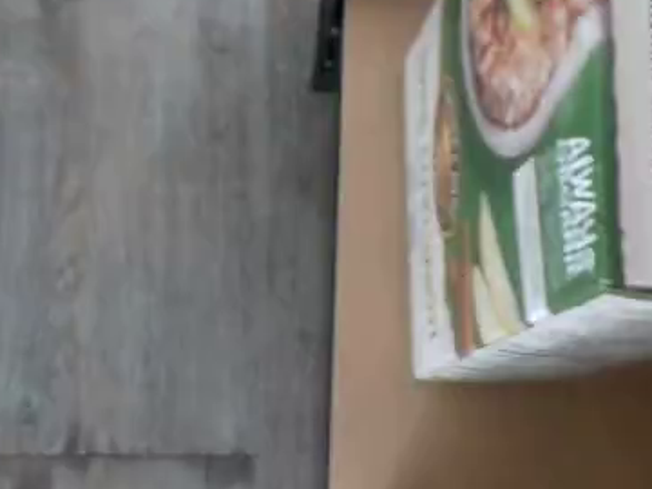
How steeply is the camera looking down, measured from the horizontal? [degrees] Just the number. 77
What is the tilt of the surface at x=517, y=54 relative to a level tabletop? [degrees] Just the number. 86
